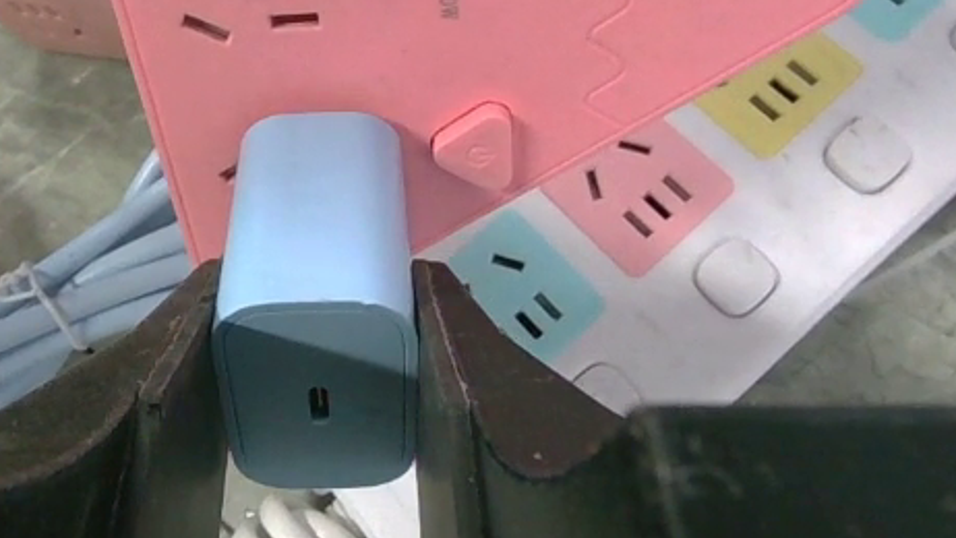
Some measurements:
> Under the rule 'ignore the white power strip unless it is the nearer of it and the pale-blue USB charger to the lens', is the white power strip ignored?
yes
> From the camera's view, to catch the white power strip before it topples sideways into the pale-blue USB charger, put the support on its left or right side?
left
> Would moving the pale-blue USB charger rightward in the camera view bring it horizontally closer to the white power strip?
yes
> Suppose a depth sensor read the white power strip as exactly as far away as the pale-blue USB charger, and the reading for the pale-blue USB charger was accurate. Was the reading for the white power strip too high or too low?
too low
